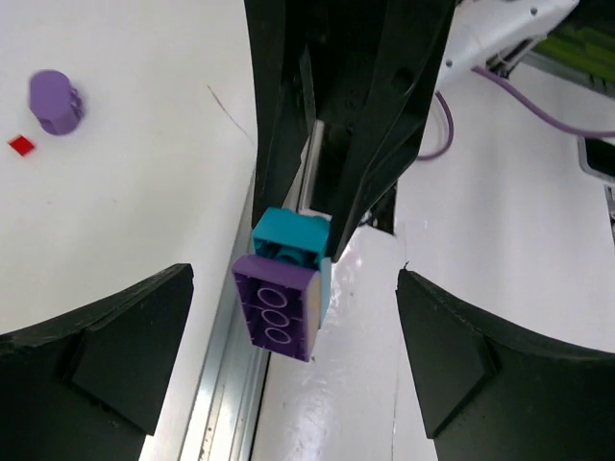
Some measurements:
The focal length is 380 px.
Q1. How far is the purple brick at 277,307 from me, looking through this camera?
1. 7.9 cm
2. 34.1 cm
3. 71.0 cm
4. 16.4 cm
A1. 4

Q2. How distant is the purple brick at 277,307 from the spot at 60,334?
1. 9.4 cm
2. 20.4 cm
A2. 1

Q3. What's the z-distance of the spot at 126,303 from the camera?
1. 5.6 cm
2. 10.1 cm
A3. 2

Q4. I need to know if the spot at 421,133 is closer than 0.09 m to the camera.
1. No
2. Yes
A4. 1

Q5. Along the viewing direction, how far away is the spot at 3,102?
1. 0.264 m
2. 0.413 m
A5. 2

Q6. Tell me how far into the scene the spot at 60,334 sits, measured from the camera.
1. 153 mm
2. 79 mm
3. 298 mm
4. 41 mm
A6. 2

